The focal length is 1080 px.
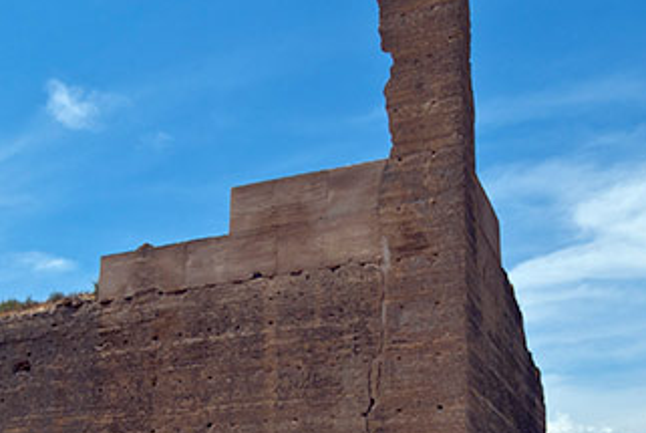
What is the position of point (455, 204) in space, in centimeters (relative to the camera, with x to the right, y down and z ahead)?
(192, -15, 1582)

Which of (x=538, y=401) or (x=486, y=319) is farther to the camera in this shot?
(x=538, y=401)

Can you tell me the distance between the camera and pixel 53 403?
60.0 feet

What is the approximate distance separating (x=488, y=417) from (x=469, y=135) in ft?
14.0

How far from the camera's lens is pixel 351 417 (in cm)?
1542

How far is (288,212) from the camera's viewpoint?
17.0 meters

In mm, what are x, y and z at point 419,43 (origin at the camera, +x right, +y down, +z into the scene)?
(1462, -2595, 16846)

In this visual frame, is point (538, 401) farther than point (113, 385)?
Yes

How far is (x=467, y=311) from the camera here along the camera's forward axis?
50.5ft

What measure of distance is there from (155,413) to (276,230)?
11.6 feet

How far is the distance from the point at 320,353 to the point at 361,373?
0.74 metres

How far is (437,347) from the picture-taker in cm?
1518

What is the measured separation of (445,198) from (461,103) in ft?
4.83

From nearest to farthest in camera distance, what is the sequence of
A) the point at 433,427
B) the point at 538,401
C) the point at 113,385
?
1. the point at 433,427
2. the point at 113,385
3. the point at 538,401

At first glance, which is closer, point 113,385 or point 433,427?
point 433,427

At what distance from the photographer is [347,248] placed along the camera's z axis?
1628cm

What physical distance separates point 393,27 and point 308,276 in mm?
4082

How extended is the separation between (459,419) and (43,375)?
25.5 feet

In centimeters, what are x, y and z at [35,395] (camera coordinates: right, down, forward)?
(-503, 313, 1854)

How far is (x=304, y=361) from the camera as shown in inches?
632

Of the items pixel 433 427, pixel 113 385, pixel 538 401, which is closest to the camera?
pixel 433 427

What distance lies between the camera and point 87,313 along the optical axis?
60.7 feet

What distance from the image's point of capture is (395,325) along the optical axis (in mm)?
15552
